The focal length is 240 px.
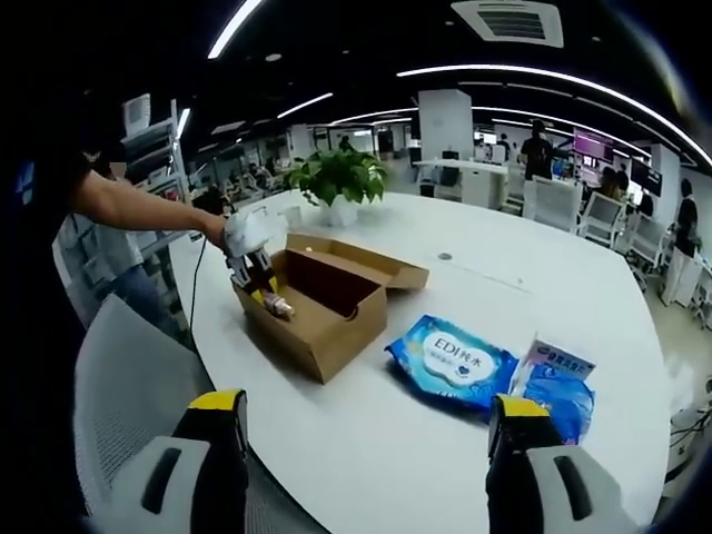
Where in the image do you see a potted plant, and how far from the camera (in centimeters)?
[334, 178], 73.0 centimeters

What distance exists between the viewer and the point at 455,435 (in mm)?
233

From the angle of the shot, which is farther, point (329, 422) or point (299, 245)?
point (299, 245)

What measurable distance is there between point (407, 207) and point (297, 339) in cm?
90.2

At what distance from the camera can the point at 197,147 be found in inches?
156.83

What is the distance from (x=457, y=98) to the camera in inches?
149.93

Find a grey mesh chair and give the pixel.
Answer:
(121, 378)

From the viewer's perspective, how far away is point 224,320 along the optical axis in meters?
0.462

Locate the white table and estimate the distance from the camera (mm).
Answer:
(501, 267), 539 mm

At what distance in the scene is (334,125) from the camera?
507.2 centimetres

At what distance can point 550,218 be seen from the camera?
156.5cm

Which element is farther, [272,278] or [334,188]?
[334,188]

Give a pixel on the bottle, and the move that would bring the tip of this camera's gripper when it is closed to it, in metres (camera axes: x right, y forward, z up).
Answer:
(277, 304), offset (-0.187, 0.313, 0.019)

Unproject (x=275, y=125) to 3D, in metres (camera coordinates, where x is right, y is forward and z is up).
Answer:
(-2.401, 4.777, 4.223)

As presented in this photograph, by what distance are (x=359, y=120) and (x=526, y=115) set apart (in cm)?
447.4

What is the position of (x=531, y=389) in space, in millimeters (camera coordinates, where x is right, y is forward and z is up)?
(201, 216, -127)

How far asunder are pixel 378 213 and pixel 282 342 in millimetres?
774

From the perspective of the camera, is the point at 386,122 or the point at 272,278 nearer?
the point at 272,278

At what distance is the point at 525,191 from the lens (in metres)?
2.115

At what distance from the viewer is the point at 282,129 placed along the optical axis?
193.62 inches

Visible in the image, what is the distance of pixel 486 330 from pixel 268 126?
668.1 centimetres

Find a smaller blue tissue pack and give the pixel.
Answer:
[556,378]
